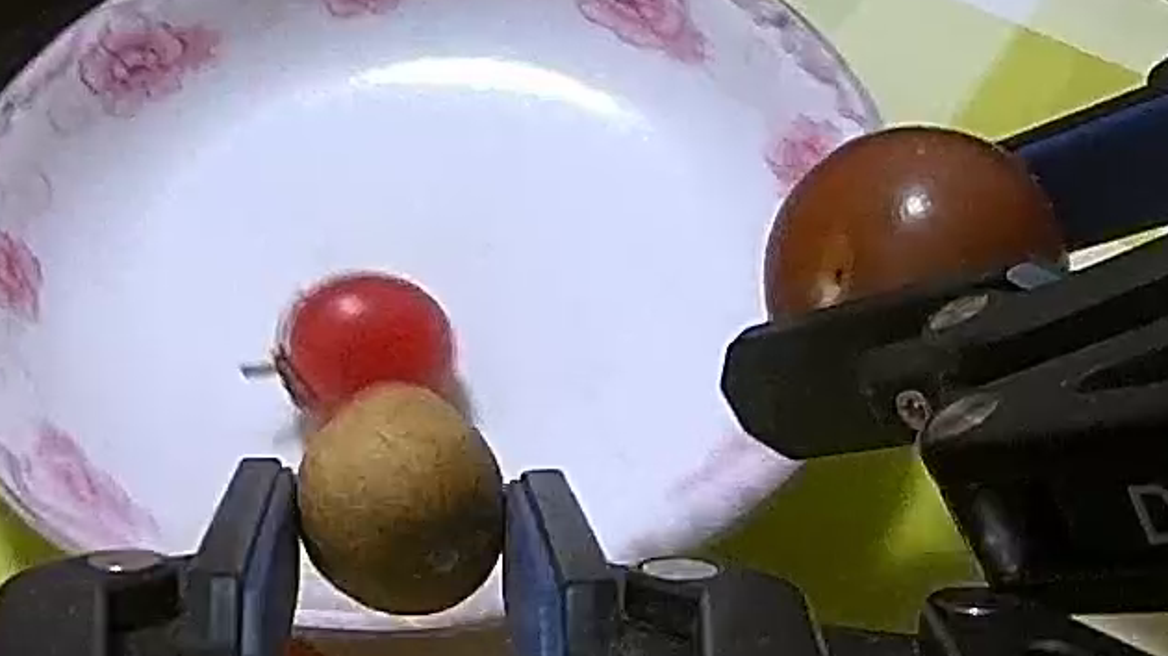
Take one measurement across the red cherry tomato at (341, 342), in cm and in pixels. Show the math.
Physical span ≈ 2.9 cm
Opposite edges: (277, 356), (446, 320)
Apparent span = √((446 − 277)² + (356 − 320)²) = 173 px
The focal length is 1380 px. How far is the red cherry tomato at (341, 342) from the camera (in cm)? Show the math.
Depth = focal length × physical span ÷ apparent span = 1380 × 2.9 ÷ 173 = 23.1 cm
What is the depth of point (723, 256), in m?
0.260
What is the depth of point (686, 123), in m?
0.282
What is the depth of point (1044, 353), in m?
0.116
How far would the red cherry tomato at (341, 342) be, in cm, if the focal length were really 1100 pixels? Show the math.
Depth = focal length × physical span ÷ apparent span = 1100 × 2.9 ÷ 173 = 18.4 cm
